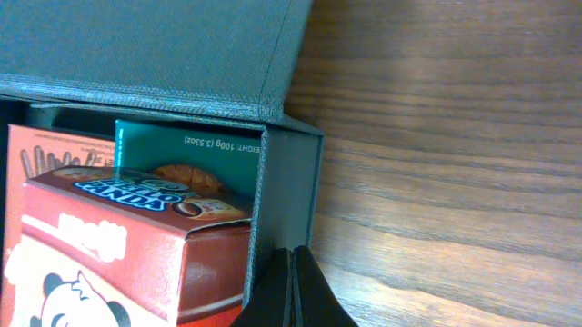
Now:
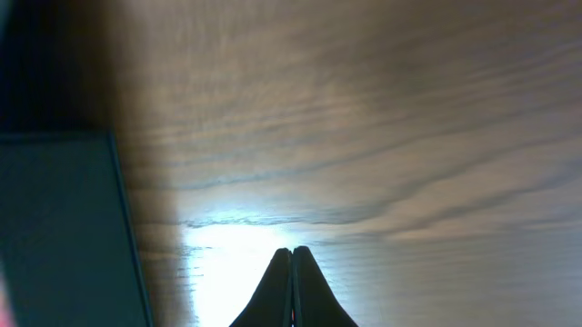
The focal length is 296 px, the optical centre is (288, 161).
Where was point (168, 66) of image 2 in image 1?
[425, 70]
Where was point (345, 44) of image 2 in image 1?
out of view
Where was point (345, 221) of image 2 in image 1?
out of view
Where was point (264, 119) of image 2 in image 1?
[550, 174]
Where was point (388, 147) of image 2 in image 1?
out of view
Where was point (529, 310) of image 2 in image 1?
out of view
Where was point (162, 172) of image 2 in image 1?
[368, 203]
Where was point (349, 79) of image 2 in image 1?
out of view
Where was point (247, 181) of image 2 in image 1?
[493, 249]
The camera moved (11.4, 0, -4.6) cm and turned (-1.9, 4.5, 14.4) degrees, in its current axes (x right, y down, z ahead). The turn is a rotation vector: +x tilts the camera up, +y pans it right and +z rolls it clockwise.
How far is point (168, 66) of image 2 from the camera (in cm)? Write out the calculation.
Same point in image 1: (425, 70)
Lens distortion: small
Without the rotation = (425, 70) rotated by (1.9, -4.5, -14.4) degrees = (372, 34)
Parallax in x = 372 - 168 = 204 px
Pixels from centre = 372 - 288 = 84 px
Depth = (focal length * move right - pixels from centre * move ahead) / parallax = (296 * 11.4 - 84 * (-4.6)) / 204 = (3374.4 - (-386.4)) / 204 = 3760.8 / 204 = 18.4 cm
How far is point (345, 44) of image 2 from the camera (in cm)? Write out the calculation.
Same point in image 1: out of view, so can't triangulate
Depth by eye ≈ 16.6 cm
